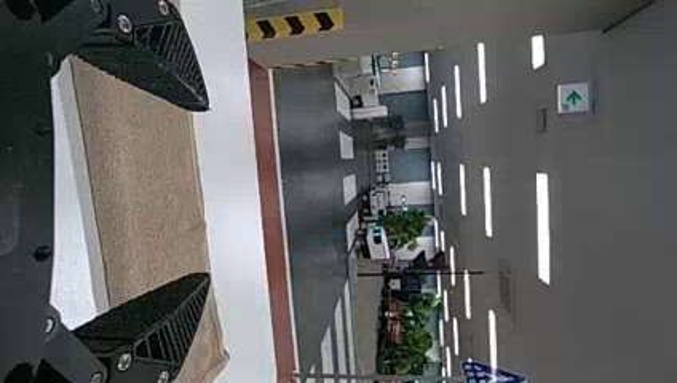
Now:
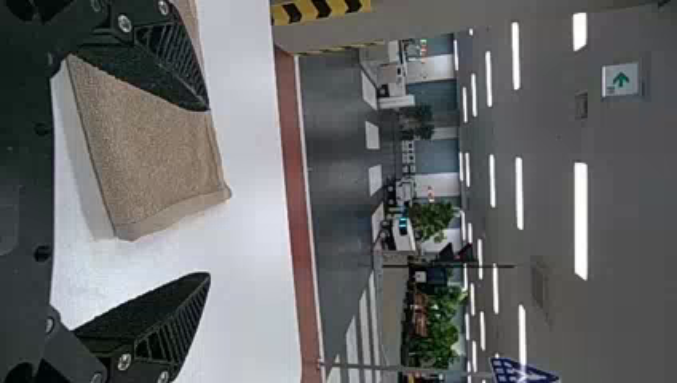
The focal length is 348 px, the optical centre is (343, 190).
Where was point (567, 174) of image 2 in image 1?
[530, 183]
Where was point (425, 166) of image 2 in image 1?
[399, 175]
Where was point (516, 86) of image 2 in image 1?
[483, 100]
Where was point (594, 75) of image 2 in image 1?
[551, 92]
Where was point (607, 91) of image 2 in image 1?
[562, 108]
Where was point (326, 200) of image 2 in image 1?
[301, 210]
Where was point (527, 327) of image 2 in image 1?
[497, 331]
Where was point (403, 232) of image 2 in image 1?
[377, 240]
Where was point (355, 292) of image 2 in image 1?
[330, 302]
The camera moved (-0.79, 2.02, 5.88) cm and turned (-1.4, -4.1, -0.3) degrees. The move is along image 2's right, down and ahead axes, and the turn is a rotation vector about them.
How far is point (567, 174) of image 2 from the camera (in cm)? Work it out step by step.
In image 1: (530, 183)
Lens distortion: small
Without the rotation = (530, 183) rotated by (1.4, 4.1, 0.3) degrees = (564, 175)
Parallax in x = 564 - 567 = -3 px, too small to triangulate
Depth ≈ 402.2 cm
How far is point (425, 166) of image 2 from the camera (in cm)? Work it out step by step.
In image 1: (399, 175)
Lens distortion: small
Without the rotation = (399, 175) rotated by (1.4, 4.1, 0.3) degrees = (425, 167)
Parallax in y = 167 - 166 = 1 px, too small to triangulate
Depth ≈ 1149.5 cm
